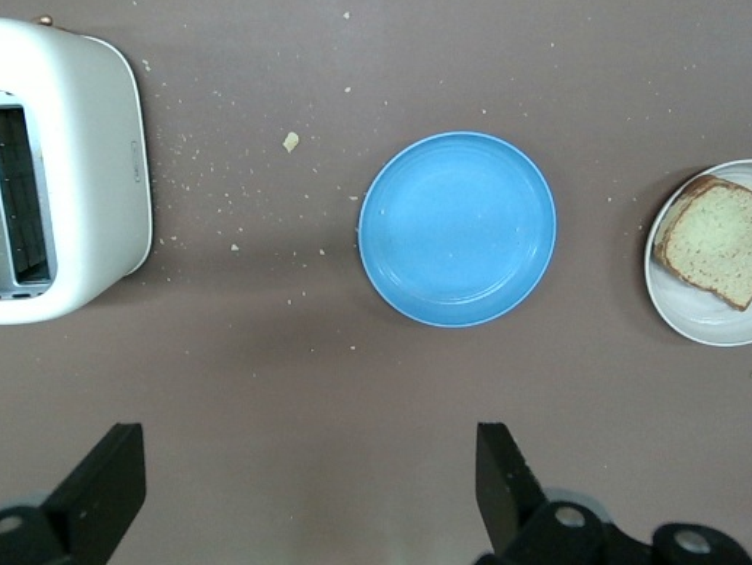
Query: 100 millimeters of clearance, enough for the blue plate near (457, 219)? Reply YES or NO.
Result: NO
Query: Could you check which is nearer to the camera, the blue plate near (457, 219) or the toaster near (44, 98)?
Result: the toaster
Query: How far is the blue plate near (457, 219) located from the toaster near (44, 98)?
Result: 38.5 centimeters
